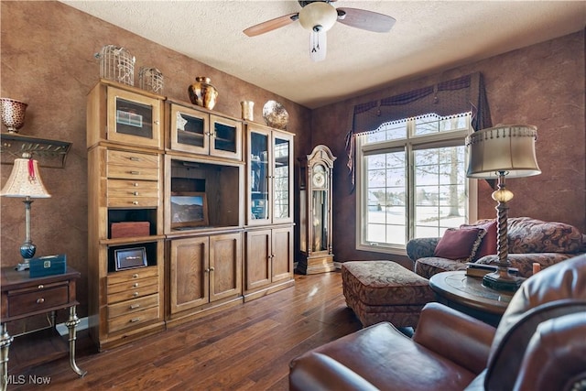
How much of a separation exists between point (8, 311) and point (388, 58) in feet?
12.9

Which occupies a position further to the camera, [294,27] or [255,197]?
[255,197]

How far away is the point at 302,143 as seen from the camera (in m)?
4.80

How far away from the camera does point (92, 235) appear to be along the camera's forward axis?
2.18 m

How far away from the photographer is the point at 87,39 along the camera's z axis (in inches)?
94.3

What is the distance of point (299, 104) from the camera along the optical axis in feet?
15.6

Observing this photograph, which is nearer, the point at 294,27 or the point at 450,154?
the point at 294,27

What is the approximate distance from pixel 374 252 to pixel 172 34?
3809mm

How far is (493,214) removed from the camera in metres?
3.20

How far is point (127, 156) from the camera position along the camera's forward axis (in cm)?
219

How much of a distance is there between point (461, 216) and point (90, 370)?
3998 mm

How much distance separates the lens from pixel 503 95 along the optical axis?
3.11 metres

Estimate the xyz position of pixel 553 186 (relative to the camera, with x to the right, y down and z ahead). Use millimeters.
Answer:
(2708, -95, 2816)

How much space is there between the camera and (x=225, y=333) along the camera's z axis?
2.31 meters

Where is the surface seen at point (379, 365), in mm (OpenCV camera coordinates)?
(350, 689, 1097)

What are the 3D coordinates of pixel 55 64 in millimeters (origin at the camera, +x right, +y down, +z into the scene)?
(-1961, -1081, 2236)

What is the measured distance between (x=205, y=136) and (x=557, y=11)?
11.2ft

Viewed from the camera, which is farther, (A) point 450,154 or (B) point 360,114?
(B) point 360,114

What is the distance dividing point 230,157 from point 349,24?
1.69 metres

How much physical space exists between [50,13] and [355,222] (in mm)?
4181

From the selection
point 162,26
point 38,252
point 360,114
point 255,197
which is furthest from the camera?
point 360,114

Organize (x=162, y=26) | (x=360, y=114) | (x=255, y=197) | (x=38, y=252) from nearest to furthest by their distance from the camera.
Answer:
(x=38, y=252)
(x=162, y=26)
(x=255, y=197)
(x=360, y=114)

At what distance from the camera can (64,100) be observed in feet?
7.50
